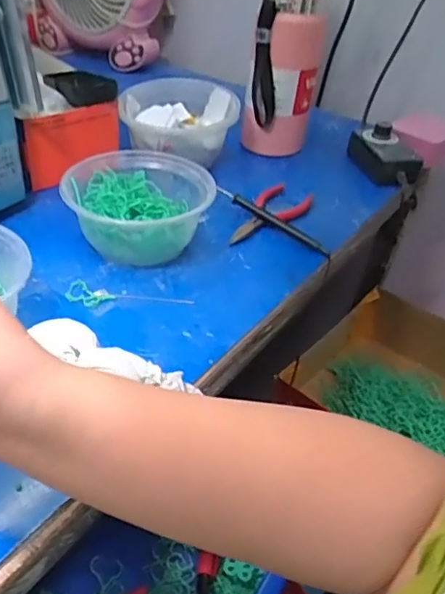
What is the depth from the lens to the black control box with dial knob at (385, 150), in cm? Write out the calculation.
Edge pixels: (359, 128), (411, 184)
True size across the line of sight ≈ 8.9 cm
Apparent size = √((411 - 359)² + (184 - 128)²) = 76 px
Focal length ≈ 550 px
Depth = focal length × true size / apparent size = 550 × 8.9 / 76 = 64.4 cm
